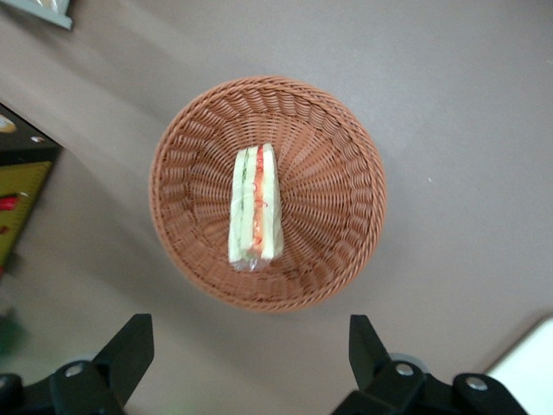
Q: How much further along its pointing direction must the tool tip go to reach the level of the sandwich at (255, 216), in centimetres? Answer in a sentence.
A: The approach depth from the fingertips to the sandwich at (255, 216) is about 21 cm.
Q: Find the gripper displacement, left-right and up-down in the camera view, that aligns it with the basket at (346, 164). Measure in centimetres. Answer in a sentence.
A: The sideways and vertical offset from the gripper's axis to the basket at (346, 164) is 10 cm right and 7 cm up.
Q: Given the gripper's current pointing direction, how far ahead of the fingertips is the basket at (346, 164), in centimetres? Answer in a sentence.
A: The forward distance from the fingertips along the approach axis to the basket at (346, 164) is 28 cm.
